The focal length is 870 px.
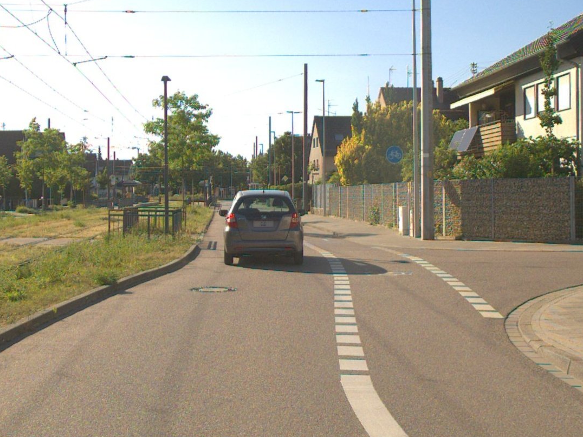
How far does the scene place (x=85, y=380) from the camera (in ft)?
23.3

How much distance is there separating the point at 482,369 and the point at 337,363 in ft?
4.25

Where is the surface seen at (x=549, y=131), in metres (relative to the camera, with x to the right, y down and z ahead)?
(9.69, -3.11, 33.16)

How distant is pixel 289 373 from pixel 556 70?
27448mm

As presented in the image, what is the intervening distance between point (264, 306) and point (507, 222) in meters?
17.0

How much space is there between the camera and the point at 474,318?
11.0 metres

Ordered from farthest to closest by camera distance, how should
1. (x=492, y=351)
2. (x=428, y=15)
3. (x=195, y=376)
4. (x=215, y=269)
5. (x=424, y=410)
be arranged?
(x=428, y=15), (x=215, y=269), (x=492, y=351), (x=195, y=376), (x=424, y=410)

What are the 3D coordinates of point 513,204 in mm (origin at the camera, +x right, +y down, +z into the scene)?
(6791, -410, 27076)

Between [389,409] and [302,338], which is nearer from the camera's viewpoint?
[389,409]

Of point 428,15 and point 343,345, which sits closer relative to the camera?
point 343,345

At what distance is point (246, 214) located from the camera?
62.2 feet

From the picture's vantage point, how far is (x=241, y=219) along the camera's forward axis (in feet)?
57.0

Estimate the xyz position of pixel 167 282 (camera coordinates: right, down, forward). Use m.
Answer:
(-2.07, 1.02, 14.57)

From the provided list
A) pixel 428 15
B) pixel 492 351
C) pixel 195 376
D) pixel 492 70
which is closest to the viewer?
pixel 195 376

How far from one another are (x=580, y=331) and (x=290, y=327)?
324 cm

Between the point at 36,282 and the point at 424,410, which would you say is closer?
the point at 424,410

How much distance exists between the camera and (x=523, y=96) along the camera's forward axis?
3583 cm

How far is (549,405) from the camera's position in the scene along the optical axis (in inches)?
264

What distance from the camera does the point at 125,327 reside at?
9.80 metres

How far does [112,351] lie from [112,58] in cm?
2159

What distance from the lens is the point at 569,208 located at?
2557cm

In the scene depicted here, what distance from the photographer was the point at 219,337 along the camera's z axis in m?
9.32

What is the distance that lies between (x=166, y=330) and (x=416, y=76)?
75.5 ft
